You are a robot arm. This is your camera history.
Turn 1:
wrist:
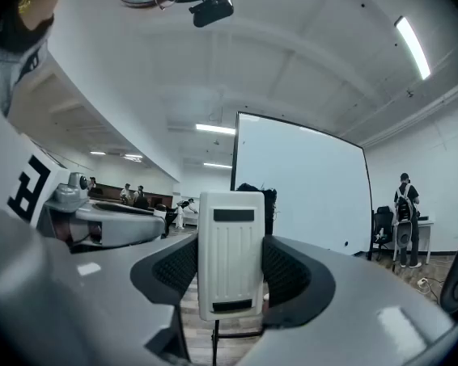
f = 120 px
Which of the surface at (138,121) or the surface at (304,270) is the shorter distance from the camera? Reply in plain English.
The surface at (304,270) is nearer.
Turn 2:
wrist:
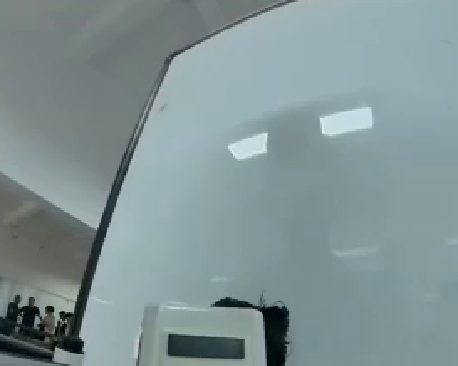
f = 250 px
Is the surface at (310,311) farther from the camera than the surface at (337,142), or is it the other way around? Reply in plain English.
The farther one is the surface at (337,142).
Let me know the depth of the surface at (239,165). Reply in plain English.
Approximately 0.8 feet.
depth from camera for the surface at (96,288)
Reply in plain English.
That's 0.8 feet.
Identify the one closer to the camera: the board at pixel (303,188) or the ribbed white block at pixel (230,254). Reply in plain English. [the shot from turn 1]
I'd say the ribbed white block.
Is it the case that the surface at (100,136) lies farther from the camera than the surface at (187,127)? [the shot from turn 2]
Yes
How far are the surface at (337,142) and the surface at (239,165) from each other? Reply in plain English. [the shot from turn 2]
approx 0.3 feet
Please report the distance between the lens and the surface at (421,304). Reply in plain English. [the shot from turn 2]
I'd say 0.4 feet.
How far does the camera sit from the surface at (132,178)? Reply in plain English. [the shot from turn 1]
The surface at (132,178) sits about 15.5 feet away.
